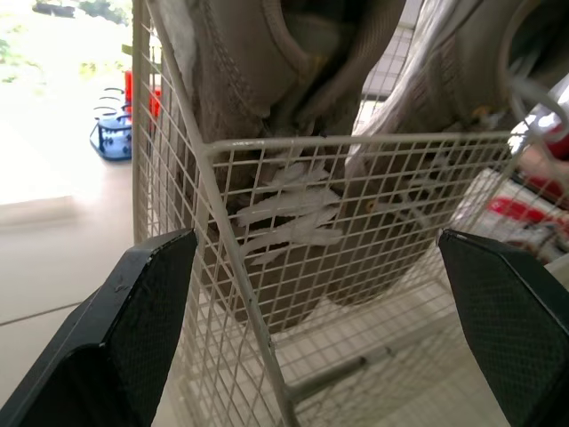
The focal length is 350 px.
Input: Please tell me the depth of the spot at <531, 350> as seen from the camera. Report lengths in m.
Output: Approximately 0.063 m
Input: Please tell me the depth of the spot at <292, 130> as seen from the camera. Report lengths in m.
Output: Approximately 0.136 m
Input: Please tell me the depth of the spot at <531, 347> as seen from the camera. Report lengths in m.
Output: Approximately 0.063 m
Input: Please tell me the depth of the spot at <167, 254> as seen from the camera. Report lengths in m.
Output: Approximately 0.078 m
